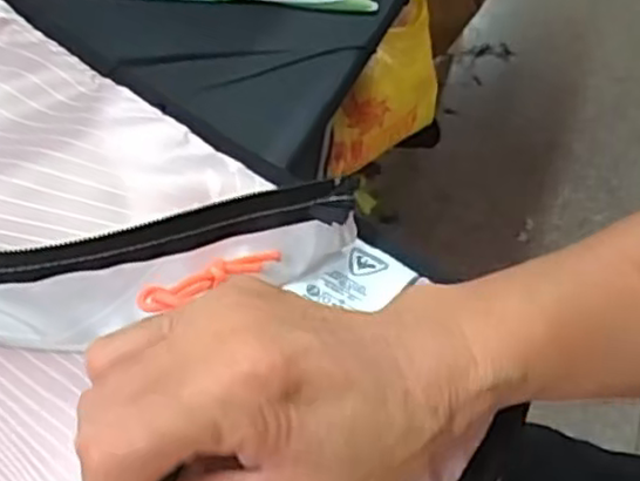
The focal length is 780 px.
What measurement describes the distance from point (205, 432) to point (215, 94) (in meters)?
0.336

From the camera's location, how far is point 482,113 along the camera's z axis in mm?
1686

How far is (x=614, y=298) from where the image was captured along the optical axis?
29.0cm

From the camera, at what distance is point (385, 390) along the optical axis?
0.233m

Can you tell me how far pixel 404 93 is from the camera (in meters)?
0.905

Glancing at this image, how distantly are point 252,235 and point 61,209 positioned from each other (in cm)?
10.0

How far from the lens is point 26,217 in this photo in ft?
1.171

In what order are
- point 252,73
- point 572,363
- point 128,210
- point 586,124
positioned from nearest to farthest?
point 572,363 < point 128,210 < point 252,73 < point 586,124

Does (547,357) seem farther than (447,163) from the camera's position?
No

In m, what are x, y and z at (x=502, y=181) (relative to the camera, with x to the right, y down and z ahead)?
(0.363, -0.120, 1.579)

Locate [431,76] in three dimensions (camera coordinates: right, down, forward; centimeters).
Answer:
(13.4, -19.7, 93.8)

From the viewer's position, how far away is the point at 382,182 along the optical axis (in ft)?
4.877

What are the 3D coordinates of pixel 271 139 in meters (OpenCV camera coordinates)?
(-0.033, -0.068, 0.517)

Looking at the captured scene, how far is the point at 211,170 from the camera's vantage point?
1.267 ft

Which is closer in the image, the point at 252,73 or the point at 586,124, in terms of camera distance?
the point at 252,73

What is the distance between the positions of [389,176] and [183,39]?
0.998 m

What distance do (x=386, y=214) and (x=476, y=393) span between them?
4.008 feet

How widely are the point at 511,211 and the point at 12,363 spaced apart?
133.8 centimetres

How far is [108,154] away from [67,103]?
5.0 cm

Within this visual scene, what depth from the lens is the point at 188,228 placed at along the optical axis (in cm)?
31.2

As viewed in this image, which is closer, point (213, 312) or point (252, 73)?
point (213, 312)

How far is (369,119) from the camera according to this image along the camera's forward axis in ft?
2.978

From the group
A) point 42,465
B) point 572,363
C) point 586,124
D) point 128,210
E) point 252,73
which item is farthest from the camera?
point 586,124
